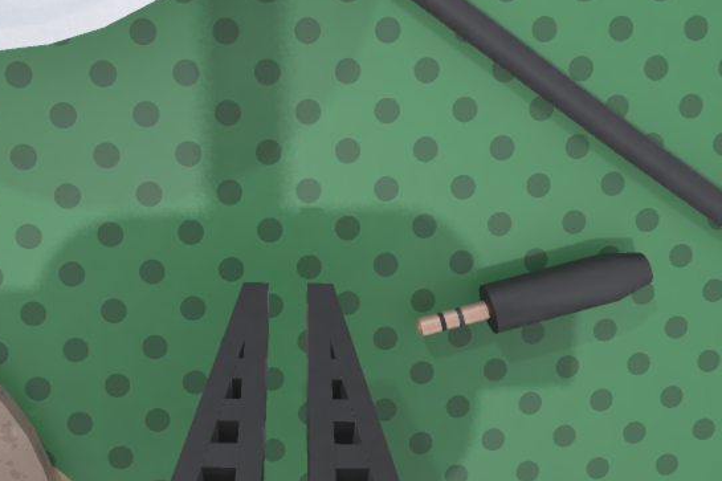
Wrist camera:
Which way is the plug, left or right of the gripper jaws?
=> right
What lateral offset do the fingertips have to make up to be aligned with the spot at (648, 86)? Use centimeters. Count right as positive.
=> 6.9
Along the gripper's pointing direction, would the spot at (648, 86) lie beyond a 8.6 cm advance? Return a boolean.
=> False
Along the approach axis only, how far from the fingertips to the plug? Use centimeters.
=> 1.0
